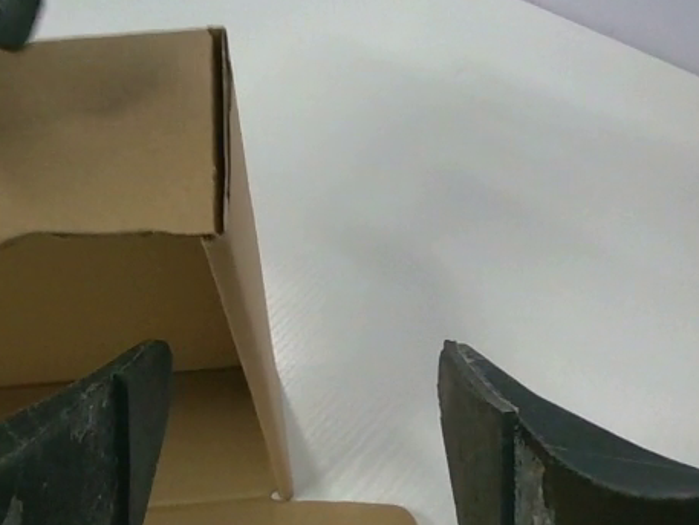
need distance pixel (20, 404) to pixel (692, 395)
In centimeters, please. approximately 28.9 centimetres
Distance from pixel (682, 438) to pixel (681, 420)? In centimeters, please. approximately 0.8 centimetres
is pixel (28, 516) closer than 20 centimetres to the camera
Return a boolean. true
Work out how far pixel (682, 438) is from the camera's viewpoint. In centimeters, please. approximately 27.7 centimetres
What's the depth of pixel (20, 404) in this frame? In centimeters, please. approximately 27.9 centimetres
